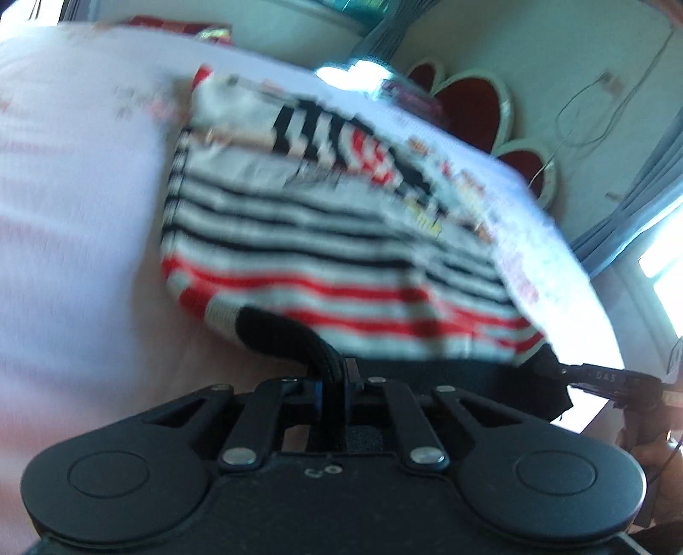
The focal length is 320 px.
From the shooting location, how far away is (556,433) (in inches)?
2.29

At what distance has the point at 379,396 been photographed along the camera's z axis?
0.099 m

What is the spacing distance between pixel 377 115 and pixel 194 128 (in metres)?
0.493

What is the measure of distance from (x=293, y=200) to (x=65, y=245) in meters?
0.200

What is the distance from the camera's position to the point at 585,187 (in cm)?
101.6

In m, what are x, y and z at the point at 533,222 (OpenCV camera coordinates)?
(0.601, -0.205, 0.812)

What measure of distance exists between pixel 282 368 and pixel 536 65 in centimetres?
194.5

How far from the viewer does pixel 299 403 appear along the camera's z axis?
9.6 cm

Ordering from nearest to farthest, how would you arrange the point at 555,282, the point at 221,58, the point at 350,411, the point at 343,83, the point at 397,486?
the point at 397,486, the point at 350,411, the point at 221,58, the point at 555,282, the point at 343,83

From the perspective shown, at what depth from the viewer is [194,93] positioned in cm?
31.4

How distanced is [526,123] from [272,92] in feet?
4.764

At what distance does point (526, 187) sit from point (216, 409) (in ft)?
4.227

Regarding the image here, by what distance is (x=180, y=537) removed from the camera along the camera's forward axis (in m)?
0.035

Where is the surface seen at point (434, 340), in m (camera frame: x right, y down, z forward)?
(0.084, 0.043, 0.259)

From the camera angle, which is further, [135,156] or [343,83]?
[343,83]

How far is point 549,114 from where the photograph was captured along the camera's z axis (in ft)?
3.684

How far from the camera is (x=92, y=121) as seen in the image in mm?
212

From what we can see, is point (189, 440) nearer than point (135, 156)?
Yes

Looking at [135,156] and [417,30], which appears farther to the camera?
[417,30]

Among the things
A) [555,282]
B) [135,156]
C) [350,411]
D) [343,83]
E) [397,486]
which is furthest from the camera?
[343,83]

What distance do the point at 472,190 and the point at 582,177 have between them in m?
0.916

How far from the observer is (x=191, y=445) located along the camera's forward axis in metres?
0.060

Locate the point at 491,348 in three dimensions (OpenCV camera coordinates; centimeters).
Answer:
(16.1, 6.0, 29.5)
